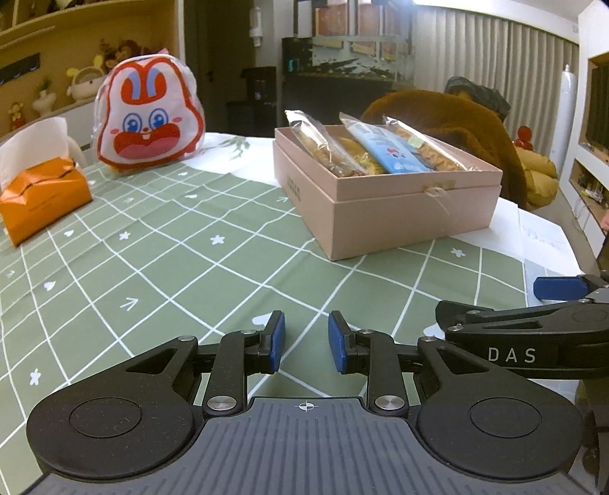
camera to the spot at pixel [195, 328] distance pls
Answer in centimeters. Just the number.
16.6

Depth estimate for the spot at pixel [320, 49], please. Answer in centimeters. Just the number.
187.0

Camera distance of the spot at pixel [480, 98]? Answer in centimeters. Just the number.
149.3

